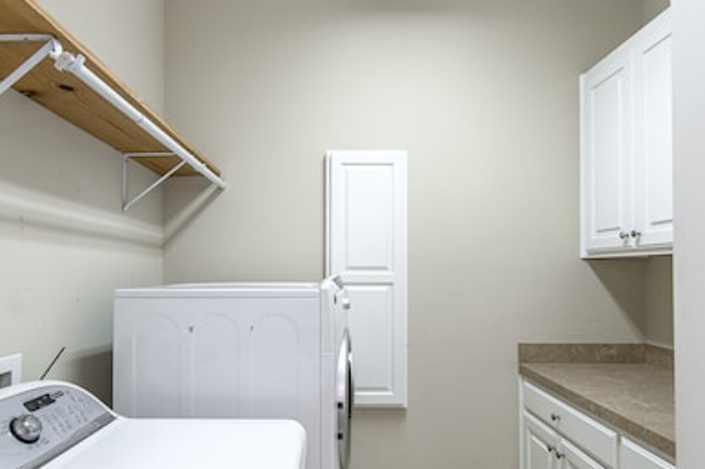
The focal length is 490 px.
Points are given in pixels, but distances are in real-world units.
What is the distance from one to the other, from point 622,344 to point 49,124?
8.71ft

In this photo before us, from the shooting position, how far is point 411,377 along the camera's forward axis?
2463 millimetres

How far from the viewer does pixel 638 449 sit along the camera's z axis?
1454 millimetres

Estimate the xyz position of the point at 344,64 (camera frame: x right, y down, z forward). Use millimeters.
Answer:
(-48, -857, 2620)

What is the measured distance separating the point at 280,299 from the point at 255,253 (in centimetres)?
106

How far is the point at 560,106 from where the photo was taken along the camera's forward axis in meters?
2.64

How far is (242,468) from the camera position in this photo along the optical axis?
37.2 inches

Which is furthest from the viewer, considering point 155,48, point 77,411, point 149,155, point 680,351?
point 155,48

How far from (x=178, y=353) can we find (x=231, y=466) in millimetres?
594

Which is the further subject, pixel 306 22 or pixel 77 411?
pixel 306 22

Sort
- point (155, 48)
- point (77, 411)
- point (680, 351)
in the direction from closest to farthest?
point (680, 351) → point (77, 411) → point (155, 48)

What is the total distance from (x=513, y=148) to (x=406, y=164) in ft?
1.85

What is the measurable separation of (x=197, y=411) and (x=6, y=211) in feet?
2.47

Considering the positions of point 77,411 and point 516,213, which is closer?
point 77,411

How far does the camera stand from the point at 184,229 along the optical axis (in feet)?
8.27

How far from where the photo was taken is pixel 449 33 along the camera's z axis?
105 inches

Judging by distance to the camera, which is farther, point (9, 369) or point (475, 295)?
point (475, 295)

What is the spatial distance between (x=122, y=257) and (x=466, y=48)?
1.96 meters

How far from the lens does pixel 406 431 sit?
2423 millimetres

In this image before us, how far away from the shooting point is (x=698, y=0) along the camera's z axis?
887 mm

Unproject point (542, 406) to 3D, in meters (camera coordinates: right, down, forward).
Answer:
(0.86, 0.78, 2.19)

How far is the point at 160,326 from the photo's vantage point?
4.86 feet

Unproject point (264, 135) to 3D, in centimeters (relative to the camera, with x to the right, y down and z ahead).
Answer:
(-46, -50, 258)
